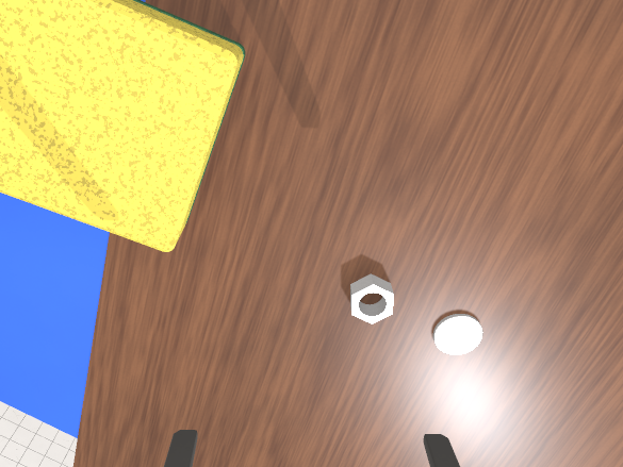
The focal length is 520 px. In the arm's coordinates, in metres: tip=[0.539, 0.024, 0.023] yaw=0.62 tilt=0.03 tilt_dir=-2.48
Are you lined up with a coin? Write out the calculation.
Coin: at (458, 334)
Where the gripper would land: (308, 305)
Error right in the image ≈ 0.062 m
Error up in the image ≈ -0.011 m
Image right, in the arm's axes = (cos(yaw), sin(yaw)) = (cos(0.62), sin(0.62)) = (0.814, 0.581)
Image up, in the arm's axes = (-sin(yaw), cos(yaw)) = (-0.581, 0.814)
Move = error right × image right + error up × image up = 0.062 × (0.814, 0.581) + (-0.011) × (-0.581, 0.814) = (0.057, 0.027) m
Target = tip + move = (0.539, 0.024) + (0.057, 0.027) = (0.596, 0.051) m
Distance to move = √(0.057² + 0.027²) = 0.063 m
Lined up (within 0.02 m)? 0.063 ≥ 0.02, so no
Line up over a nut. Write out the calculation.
Nut: at (375, 309)
Where the gripper would land: (308, 305)
Error right in the image ≈ 0.026 m
Error up in the image ≈ 0.001 m
Image right, in the arm's axes = (cos(yaw), sin(yaw)) = (cos(0.62), sin(0.62)) = (0.814, 0.581)
Image up, in the arm's axes = (-sin(yaw), cos(yaw)) = (-0.581, 0.814)
Move = error right × image right + error up × image up = 0.026 × (0.814, 0.581) + 0.001 × (-0.581, 0.814) = (0.021, 0.016) m
Target = tip + move = (0.539, 0.024) + (0.021, 0.016) = (0.560, 0.040) m
Distance to move = √(0.021² + 0.016²) = 0.026 m
Already lined up (within 0.02 m)? 0.026 ≥ 0.02, so no
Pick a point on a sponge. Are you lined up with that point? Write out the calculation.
Sponge: at (85, 107)
Where the gripper would land: (308, 305)
Error right in the image ≈ -0.070 m
Error up in the image ≈ 0.083 m
Image right, in the arm's axes = (cos(yaw), sin(yaw)) = (cos(0.62), sin(0.62)) = (0.814, 0.581)
Image up, in the arm's axes = (-sin(yaw), cos(yaw)) = (-0.581, 0.814)
Move = error right × image right + error up × image up = -0.070 × (0.814, 0.581) + 0.083 × (-0.581, 0.814) = (-0.105, 0.027) m
Target = tip + move = (0.539, 0.024) + (-0.105, 0.027) = (0.434, 0.051) m
Distance to move = √((-0.105)² + 0.027²) = 0.108 m
Lined up (within 0.02 m)? 0.108 ≥ 0.02, so no
